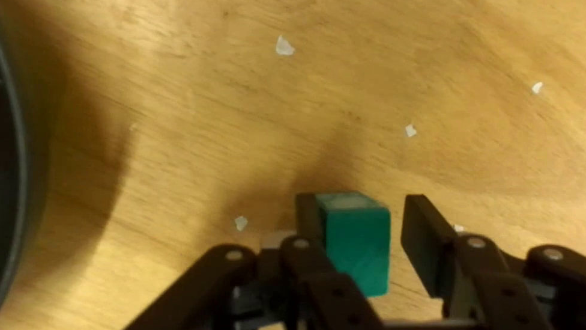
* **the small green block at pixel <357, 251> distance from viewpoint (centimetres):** 15.0
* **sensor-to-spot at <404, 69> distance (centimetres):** 18.3
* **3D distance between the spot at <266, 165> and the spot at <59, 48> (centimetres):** 8.8
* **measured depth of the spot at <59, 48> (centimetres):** 16.3
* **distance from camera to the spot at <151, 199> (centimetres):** 17.5
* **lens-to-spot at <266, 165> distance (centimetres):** 18.0
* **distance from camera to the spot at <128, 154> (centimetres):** 17.1
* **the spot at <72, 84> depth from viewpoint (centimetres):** 16.5
